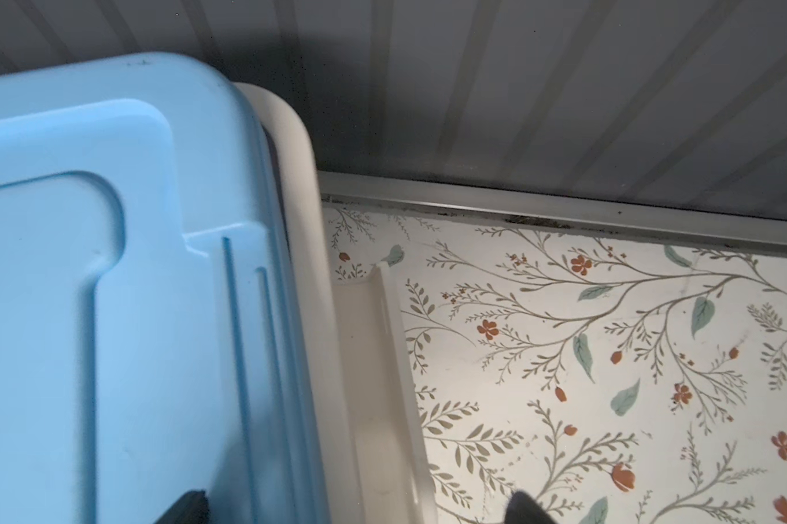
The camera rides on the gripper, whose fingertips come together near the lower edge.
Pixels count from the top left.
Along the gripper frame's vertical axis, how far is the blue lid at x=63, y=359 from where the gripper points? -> Shift 2.2 centimeters up.
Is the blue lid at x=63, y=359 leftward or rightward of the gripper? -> I'd say left.
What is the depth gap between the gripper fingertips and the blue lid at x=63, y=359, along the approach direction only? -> Estimated 3.0 centimeters.
